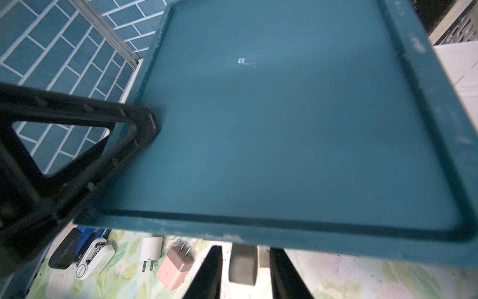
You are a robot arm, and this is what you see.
teleop check: sideways distance from claw to the white plug seen at (150, 250) in centimetres? -> left: 15.6
To center the gripper on the pink plug seen at (174, 267), go left or right? -> left
Up or down in the image to point at the white plug seen at (150, 250)? -> down
If I'm looking through this camera, how far away is the white plug seen at (150, 250) in centimetres? Number only. -> 29.0
